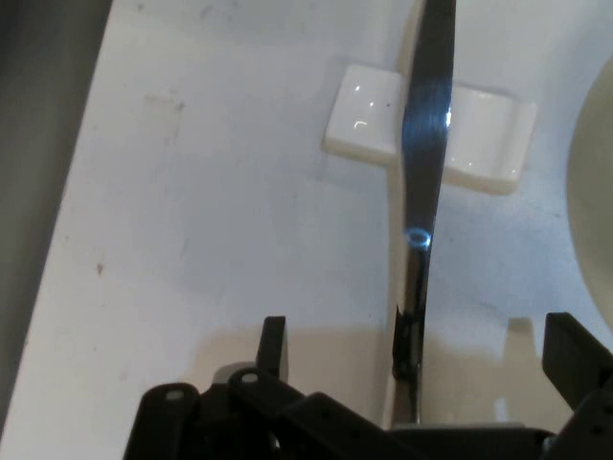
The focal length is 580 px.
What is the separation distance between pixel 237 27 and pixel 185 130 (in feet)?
0.17

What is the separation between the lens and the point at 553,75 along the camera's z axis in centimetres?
22.4

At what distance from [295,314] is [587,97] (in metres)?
0.14

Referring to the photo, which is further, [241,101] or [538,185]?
[241,101]

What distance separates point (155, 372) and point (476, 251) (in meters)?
0.14

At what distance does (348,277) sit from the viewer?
0.751 feet

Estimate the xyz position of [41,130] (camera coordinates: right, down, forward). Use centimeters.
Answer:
(-12.5, -4.7, 27.6)

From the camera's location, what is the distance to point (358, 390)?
223mm

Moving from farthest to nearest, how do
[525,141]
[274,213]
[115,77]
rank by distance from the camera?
[115,77] → [274,213] → [525,141]

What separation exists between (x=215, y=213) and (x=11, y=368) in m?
0.12

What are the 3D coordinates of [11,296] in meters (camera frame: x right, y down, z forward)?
(-0.135, 0.031, 0.268)

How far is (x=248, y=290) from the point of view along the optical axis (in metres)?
0.24

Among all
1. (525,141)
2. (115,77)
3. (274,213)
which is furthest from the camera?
(115,77)

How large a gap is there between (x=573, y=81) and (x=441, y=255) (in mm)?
82

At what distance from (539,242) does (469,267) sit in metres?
0.03

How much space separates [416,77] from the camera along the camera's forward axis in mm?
215

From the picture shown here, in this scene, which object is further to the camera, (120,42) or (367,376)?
(120,42)

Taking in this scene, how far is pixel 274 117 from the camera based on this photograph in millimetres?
244

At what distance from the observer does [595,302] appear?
21.1 centimetres

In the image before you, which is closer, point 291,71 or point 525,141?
point 525,141

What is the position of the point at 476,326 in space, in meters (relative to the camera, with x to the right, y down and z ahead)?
(0.063, 0.036, 0.217)

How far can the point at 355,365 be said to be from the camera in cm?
22.4

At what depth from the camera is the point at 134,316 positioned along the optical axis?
245mm
